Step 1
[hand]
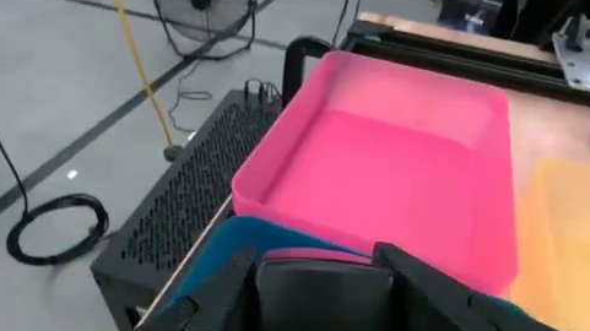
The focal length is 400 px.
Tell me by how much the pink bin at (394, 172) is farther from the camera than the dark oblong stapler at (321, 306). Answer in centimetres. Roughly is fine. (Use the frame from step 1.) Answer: 32
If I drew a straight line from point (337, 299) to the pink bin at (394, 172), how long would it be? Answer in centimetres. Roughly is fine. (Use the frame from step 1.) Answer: 33
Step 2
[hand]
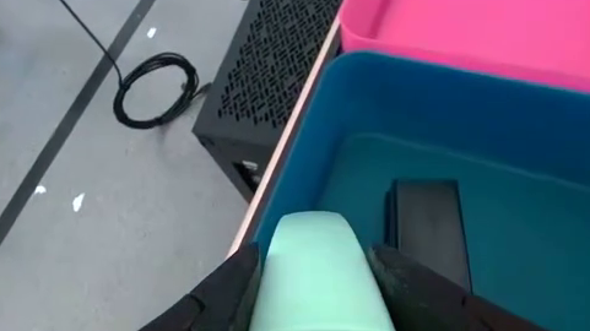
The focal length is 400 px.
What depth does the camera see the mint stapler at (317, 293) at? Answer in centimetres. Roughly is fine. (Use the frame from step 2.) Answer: 8
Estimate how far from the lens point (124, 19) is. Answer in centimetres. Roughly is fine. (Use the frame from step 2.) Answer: 163
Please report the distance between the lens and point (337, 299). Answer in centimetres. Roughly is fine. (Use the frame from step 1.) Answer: 8
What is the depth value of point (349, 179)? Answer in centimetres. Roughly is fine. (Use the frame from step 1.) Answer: 38
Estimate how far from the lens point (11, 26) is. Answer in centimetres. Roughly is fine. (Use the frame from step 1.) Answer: 255
